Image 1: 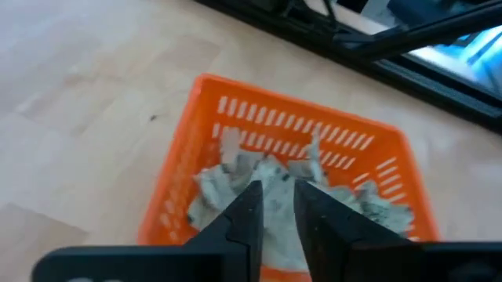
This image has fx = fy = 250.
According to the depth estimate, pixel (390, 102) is 30.5 centimeters from the camera.
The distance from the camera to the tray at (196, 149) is 16.6 centimeters.
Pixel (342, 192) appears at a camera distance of 17.3 centimeters.
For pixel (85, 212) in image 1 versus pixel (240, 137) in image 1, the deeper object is pixel (240, 137) in image 1.
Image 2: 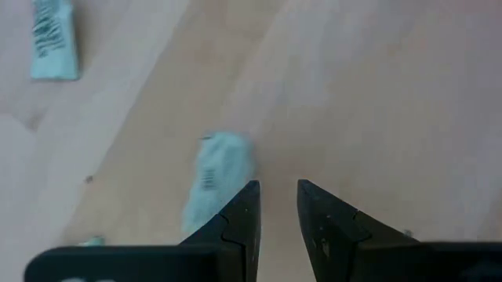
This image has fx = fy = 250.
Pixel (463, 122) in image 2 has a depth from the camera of 12.7 centimeters.
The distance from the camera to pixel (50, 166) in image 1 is 15.9 centimeters.
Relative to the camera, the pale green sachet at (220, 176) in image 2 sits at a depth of 13.4 centimeters.
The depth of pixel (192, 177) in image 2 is 14.0 centimeters.
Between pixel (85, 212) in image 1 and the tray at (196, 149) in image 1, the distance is 7.4 centimeters.
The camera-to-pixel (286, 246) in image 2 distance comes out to 13.3 centimeters.
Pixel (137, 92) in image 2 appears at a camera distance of 14.6 centimeters.
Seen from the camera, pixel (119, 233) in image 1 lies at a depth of 14.8 centimeters.
